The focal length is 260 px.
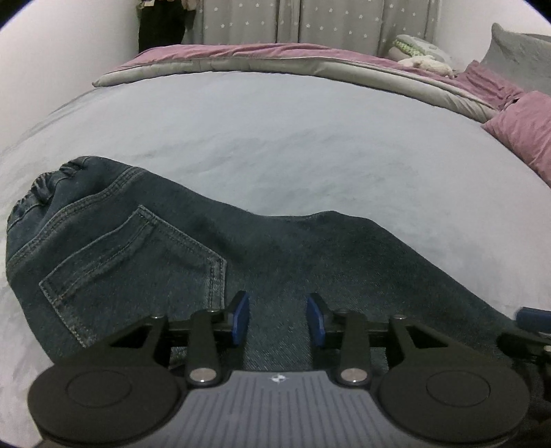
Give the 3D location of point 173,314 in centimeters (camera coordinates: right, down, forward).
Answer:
(-6.1, 4.5, 13.8)

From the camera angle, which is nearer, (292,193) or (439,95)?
(292,193)

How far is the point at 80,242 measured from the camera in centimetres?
13.5

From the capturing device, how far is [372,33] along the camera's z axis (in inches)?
61.59

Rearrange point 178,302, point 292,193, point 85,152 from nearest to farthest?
point 178,302 < point 292,193 < point 85,152

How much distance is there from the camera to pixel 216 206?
0.630ft

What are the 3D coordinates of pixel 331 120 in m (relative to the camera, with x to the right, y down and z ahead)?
(0.101, -0.218, 0.436)

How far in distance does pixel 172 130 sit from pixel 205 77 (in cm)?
52.1

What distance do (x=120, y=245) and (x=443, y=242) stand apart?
0.946 feet

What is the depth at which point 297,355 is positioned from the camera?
12.8 centimetres

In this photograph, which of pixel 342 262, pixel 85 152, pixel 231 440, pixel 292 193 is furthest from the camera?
pixel 85 152

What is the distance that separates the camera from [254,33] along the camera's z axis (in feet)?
5.46

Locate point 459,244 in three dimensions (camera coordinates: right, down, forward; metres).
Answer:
(0.194, 0.007, 0.224)

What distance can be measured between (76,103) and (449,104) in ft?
4.71

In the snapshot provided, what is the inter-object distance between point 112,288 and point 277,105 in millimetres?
477

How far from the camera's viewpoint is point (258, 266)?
0.16m

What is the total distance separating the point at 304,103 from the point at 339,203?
368mm

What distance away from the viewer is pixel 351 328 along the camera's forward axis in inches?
3.43

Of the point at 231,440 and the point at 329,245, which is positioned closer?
the point at 231,440

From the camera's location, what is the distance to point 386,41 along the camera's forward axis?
1.61m

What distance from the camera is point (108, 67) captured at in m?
1.30

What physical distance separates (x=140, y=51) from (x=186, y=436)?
8.360ft

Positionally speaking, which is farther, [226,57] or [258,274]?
[226,57]
